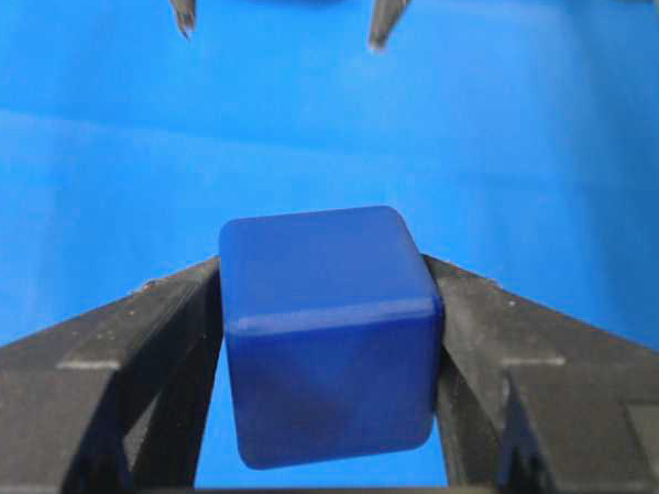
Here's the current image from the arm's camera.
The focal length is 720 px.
(1) What's the z-distance of the spot at (536, 267) from the camera?
a: 0.123 meters
b: 1.042 meters
c: 0.511 meters
d: 0.251 meters
Solution: c
(2) The spot at (452, 59): how much farther than the spot at (496, 316)?
a: 0.953 meters
b: 0.507 meters
Solution: b
(3) Depth-wise, which is further back, the spot at (327, 374) or the spot at (197, 309)?
a: the spot at (197, 309)
b: the spot at (327, 374)
Solution: a
(4) If I drew a straight line from the blue block near (329, 336) to the spot at (327, 374), how long would it be? Measure in meters.
Solution: 0.008 meters.
(5) Tell me which of the spot at (461, 62) and the spot at (607, 344) sits nearer to the lens.
a: the spot at (461, 62)
b: the spot at (607, 344)
Solution: b
(6) Need depth of the blue block near (329, 336) from the camera.
a: 0.109 meters
b: 0.219 meters
Solution: a
